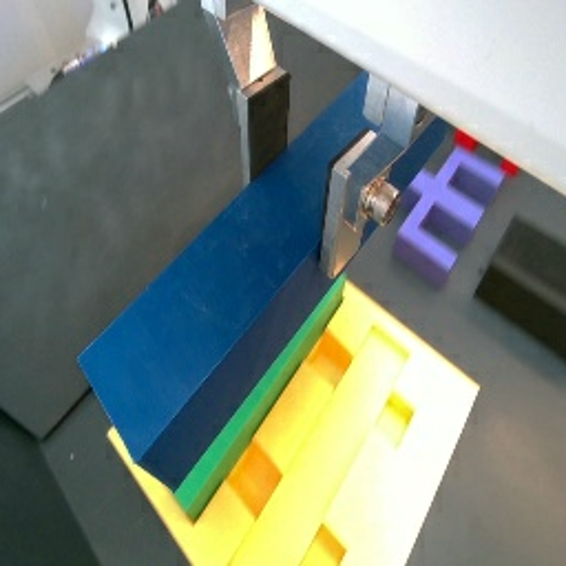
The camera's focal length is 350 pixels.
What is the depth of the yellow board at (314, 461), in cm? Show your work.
True size ≈ 25.6 cm
Edges: (179, 546), (459, 371)
Size in pixels = sqrt((459 - 179)^2 + (546 - 371)^2) = 330 px
Depth = focal length * true size / size in pixels = 350 * 25.6 / 330 = 27.2 cm
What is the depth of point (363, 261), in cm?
43.3
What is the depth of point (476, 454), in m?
0.33
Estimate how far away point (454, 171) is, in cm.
45.6
